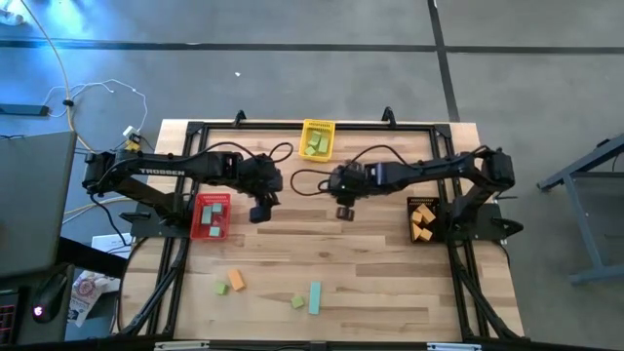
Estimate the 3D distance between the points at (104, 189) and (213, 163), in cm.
23.6
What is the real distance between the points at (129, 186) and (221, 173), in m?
0.245
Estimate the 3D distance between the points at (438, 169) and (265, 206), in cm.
43.9
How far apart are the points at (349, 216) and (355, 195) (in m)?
0.070
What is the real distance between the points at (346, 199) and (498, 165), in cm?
40.3
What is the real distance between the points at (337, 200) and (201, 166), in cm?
40.8
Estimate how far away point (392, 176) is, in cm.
75.1
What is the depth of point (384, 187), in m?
0.761
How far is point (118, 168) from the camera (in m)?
0.651
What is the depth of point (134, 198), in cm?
79.2
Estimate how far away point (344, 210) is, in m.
0.897
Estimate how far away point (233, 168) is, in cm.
74.3
